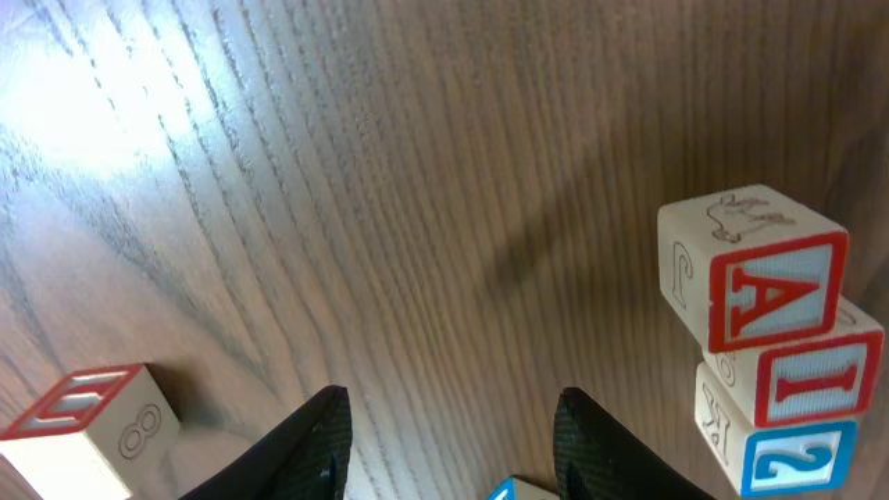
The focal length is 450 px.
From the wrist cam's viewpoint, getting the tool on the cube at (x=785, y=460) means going down.
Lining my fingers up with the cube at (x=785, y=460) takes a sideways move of 9.8 cm to the right.
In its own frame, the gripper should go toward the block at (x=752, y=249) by 6.8 cm to the right and 2.9 cm up.
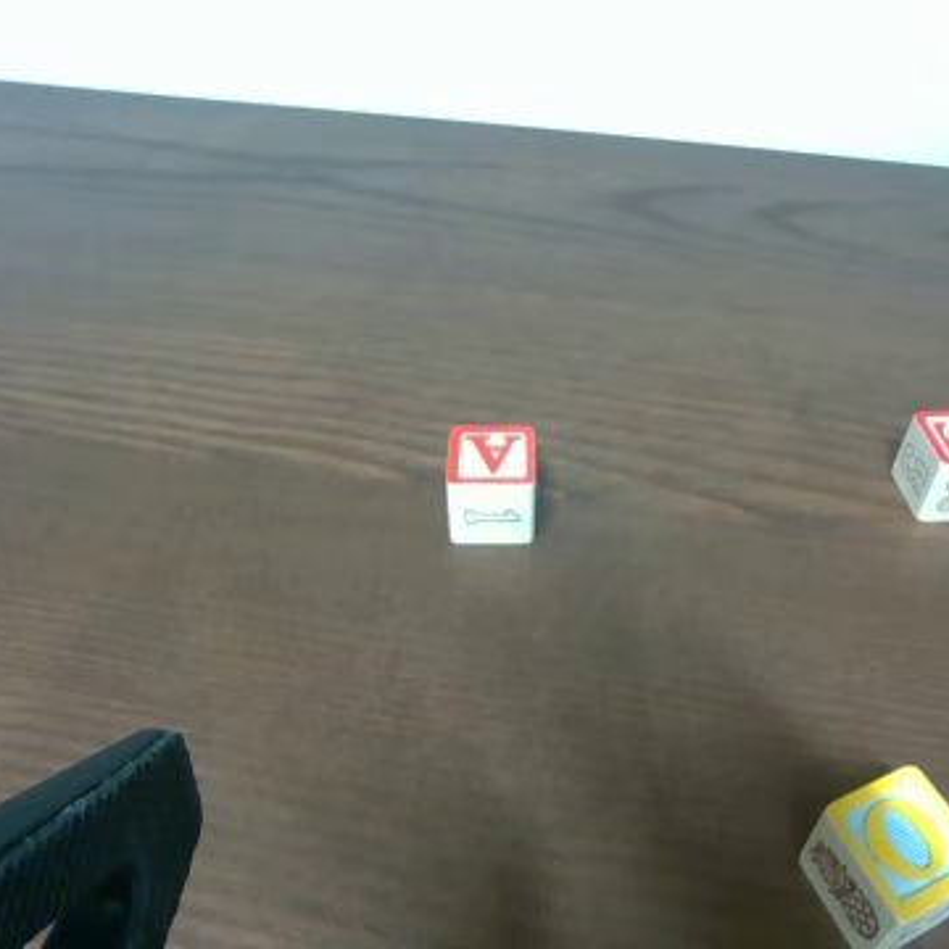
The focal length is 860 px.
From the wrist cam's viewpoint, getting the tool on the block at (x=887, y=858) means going down.
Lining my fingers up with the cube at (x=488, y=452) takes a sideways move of 3.2 cm to the left.
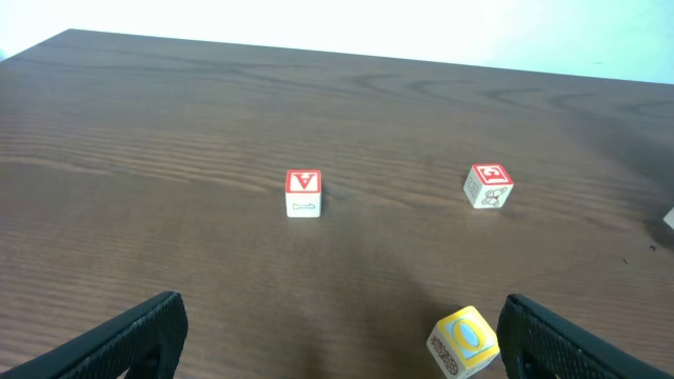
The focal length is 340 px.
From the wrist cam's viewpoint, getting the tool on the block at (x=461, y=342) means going down.
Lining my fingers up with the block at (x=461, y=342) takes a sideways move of 7.3 cm to the right.
